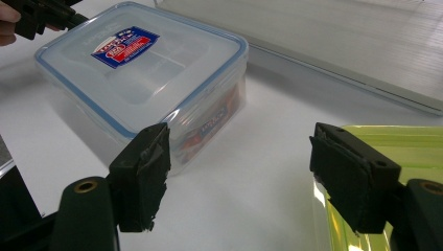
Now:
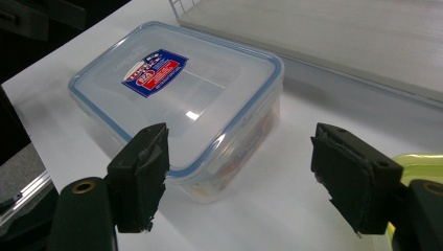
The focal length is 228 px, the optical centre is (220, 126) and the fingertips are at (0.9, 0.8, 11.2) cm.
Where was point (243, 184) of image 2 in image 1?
[207, 160]
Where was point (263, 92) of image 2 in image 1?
[226, 67]
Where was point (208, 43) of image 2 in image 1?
[180, 23]
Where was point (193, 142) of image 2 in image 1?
[155, 109]
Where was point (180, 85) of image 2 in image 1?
[148, 59]
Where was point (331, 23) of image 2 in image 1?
[300, 19]
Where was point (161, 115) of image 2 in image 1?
[127, 85]
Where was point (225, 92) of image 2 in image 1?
[190, 66]
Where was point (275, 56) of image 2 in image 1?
[241, 38]
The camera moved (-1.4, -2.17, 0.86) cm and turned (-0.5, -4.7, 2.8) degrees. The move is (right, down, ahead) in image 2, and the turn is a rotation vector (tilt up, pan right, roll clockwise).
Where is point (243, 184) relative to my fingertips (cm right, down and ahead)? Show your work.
Match in image 1: (207, 160)
Lens distortion: small
Without the rotation = (207, 160) rotated by (0.5, 4.7, -2.8) degrees = (227, 158)
Shift in y = 158 - 184 = -26 px
Pixels from centre = 158 - 126 = 32 px
Depth = (focal length * move down - pixels from centre * move ahead) / shift = (228 * (-2.17) - 32 * 0.86) / (-26) = (-494.76 - 27.52) / (-26) = -522.28 / (-26) = 20.1 cm
Right of the camera = (x - centre x) * depth / focal length = (243 - 220) * 20.1 / 228 = 2.0 cm
Down from the camera = (y - centre y) * depth / focal length = (184 - 126) * 20.1 / 228 = 5.1 cm
From the fingertips = (right, down, depth) - fingertips = (2.0, 5.1, 20.1) - (0.9, 0.8, 11.2) = (1.1, 4.3, 8.9) cm
Between the fingers? no
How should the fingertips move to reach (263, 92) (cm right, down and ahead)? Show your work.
Match in image 1: (226, 67)
Lens distortion: small
Without the rotation = (226, 67) rotated by (0.5, 4.7, -2.8) degrees = (242, 64)
Shift in y = 64 - 92 = -28 px
Pixels from centre = 64 - 126 = -62 px
Depth = (focal length * move down - pixels from centre * move ahead) / shift = (228 * (-2.17) - (-62) * 0.86) / (-28) = (-494.76 - (-53.32)) / (-28) = -441.44 / (-28) = 15.8 cm
Right of the camera = (x - centre x) * depth / focal length = (263 - 220) * 15.8 / 228 = 3.0 cm
Down from the camera = (y - centre y) * depth / focal length = (92 - 126) * 15.8 / 228 = -2.4 cm
From the fingertips = (right, down, depth) - fingertips = (3.0, -2.4, 15.8) - (0.9, 0.8, 11.2) = (2.1, -3.2, 4.6) cm
Between the fingers? no
